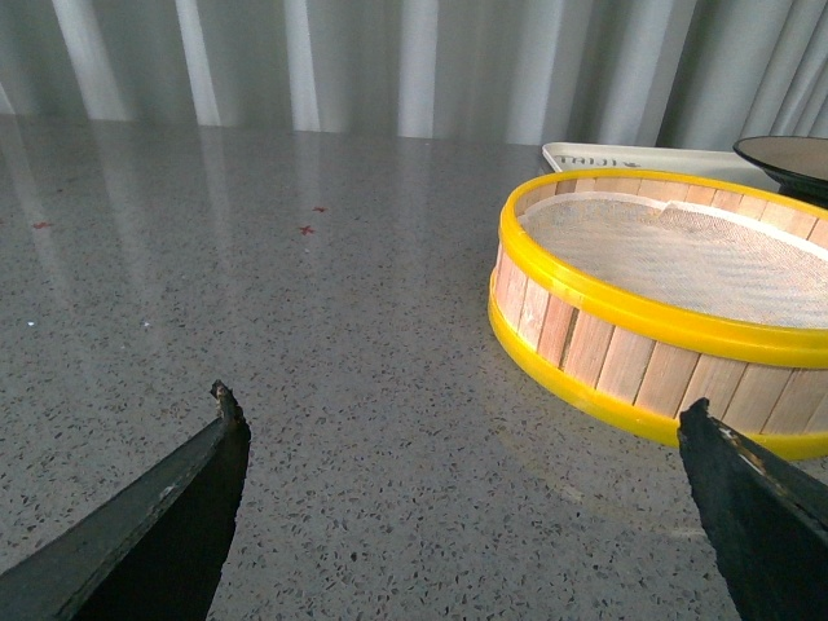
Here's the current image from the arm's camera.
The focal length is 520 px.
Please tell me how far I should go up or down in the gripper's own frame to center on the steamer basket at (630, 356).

2.3in down

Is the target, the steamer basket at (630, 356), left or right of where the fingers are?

right

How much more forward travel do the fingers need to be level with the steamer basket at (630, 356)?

about 4.3in

